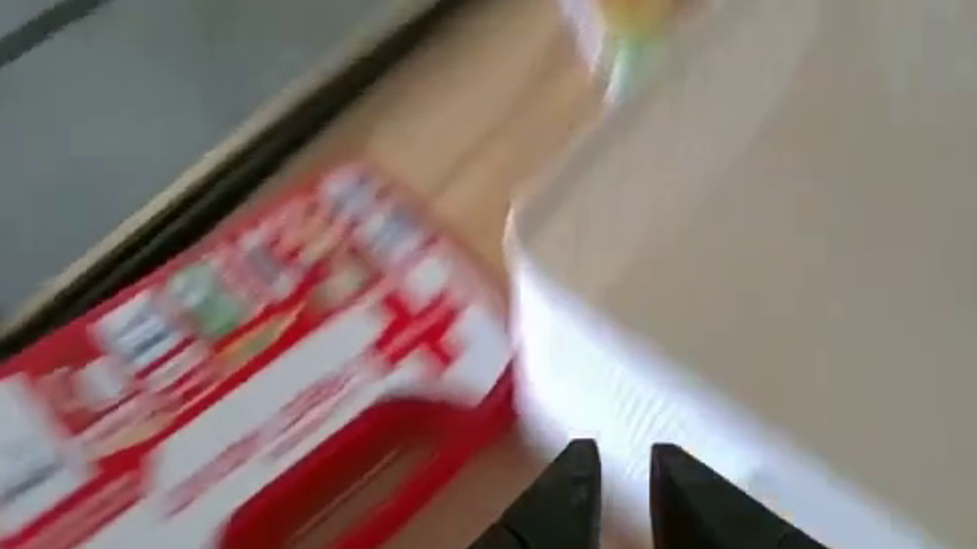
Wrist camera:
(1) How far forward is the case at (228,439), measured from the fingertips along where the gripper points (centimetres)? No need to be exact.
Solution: Roughly 16cm
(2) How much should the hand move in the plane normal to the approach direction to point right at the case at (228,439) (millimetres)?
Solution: 166mm to the left, then 76mm down
